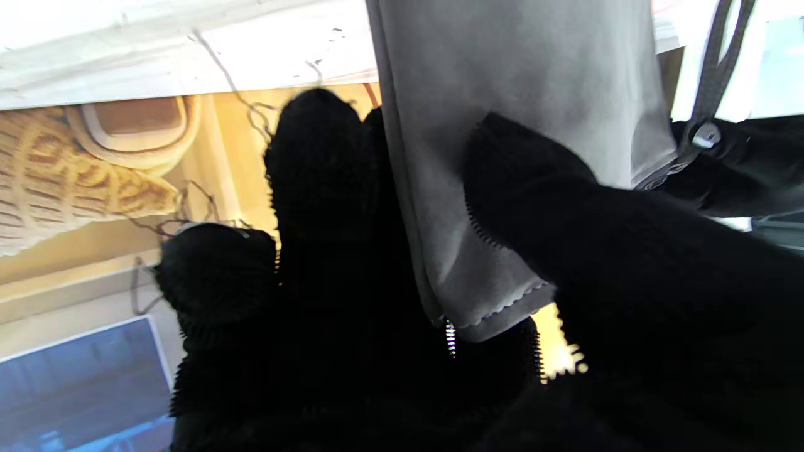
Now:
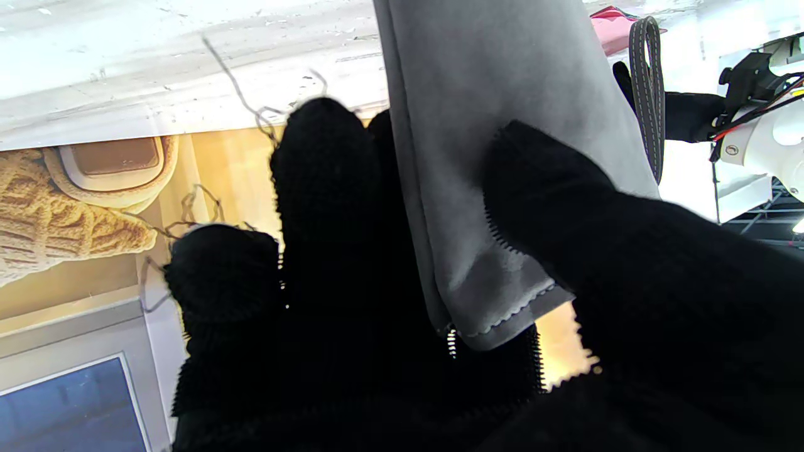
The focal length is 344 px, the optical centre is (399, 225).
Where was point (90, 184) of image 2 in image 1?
[113, 144]
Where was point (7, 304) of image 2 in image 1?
[38, 262]
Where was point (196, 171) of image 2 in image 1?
[219, 133]
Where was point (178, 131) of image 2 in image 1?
[199, 91]
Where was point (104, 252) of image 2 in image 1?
[130, 213]
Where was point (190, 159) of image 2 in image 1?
[213, 120]
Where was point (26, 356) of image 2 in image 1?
[60, 313]
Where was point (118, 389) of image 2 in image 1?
[148, 347]
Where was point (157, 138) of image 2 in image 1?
[178, 97]
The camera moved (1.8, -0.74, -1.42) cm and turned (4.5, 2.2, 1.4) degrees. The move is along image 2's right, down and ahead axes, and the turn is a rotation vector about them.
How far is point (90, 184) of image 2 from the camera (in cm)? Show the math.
In image 1: (113, 144)
Lens distortion: small
Corrected for the turn = (113, 144) rotated by (-4.5, -2.2, -1.4) degrees = (93, 177)
Disparity in y = 177 − 184 = -7 px, too small to triangulate
Depth ≈ 41.6 cm
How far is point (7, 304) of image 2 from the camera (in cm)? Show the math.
In image 1: (38, 262)
Lens distortion: too large to triangulate
Depth ≈ 35.9 cm
